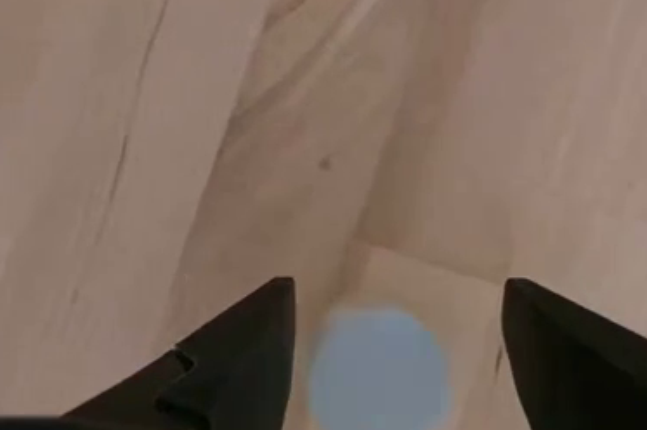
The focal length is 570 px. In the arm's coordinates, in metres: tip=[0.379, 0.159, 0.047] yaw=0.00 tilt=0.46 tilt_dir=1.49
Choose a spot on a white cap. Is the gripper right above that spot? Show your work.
White cap: pixel (380, 378)
Where the gripper would land: (385, 285)
Offset right in the image ~ -0.002 m
Offset up in the image ~ -0.025 m
Image right, in the arm's axes = (cos(yaw), sin(yaw)) = (cos(0.00), sin(0.00)) = (1.000, 0.000)
Image up, in the arm's axes = (-sin(yaw), cos(yaw)) = (0.000, 1.000)
Move = offset right * image right + offset up * image up = -0.002 * (1.000, 0.000) + (-0.025) * (0.000, 1.000) = (-0.002, -0.025) m
Target = tip + move = (0.379, 0.159) + (-0.002, -0.025) = (0.377, 0.134) m
Length of the move = sqrt((-0.002)**2 + (-0.025)**2) = 0.025 m
Lined up (within 0.02 m)? 0.025 >= 0.02, so no
